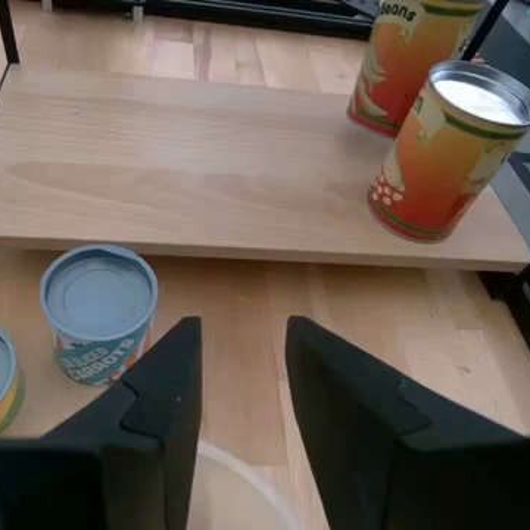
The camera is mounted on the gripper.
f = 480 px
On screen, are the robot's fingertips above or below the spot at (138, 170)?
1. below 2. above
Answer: 1.
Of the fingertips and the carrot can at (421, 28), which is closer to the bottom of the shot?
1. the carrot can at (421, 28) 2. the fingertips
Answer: 2.
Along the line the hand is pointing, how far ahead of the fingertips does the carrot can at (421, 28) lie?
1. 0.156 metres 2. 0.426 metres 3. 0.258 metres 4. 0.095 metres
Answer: 3.
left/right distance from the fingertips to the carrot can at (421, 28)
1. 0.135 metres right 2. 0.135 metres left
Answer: 1.
